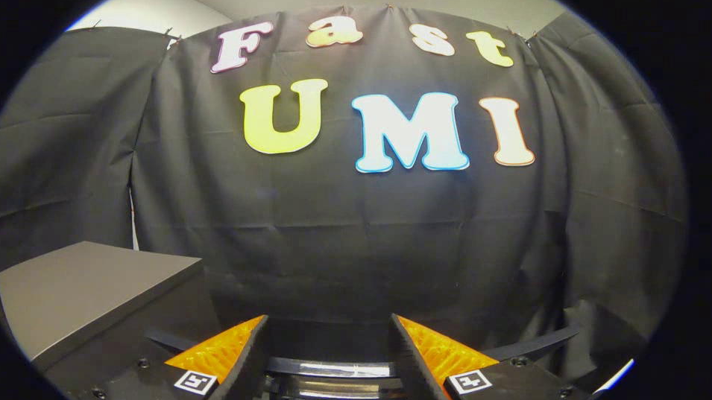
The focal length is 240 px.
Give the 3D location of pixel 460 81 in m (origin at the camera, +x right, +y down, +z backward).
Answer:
(0.376, -0.494, -0.717)

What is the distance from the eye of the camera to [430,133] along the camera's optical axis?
71.3 centimetres

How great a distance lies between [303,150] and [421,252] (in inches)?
20.69

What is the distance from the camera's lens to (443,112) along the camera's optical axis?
0.709 m

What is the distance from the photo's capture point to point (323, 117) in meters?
0.763

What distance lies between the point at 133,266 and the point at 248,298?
1.986 ft

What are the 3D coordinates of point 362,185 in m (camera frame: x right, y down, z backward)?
(0.021, -0.053, -0.744)

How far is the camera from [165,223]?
69.0 centimetres

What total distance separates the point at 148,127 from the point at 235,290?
835mm

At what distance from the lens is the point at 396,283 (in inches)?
28.40

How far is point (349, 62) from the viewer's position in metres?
0.761

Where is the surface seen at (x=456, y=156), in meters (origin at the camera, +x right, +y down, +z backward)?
(0.313, -0.160, -0.707)

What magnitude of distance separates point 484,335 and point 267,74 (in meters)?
1.405

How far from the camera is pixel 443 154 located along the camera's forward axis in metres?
0.710

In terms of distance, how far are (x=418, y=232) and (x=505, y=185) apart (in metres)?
0.352

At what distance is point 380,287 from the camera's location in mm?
724

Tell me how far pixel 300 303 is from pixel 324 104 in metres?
0.772

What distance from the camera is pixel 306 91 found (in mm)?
768
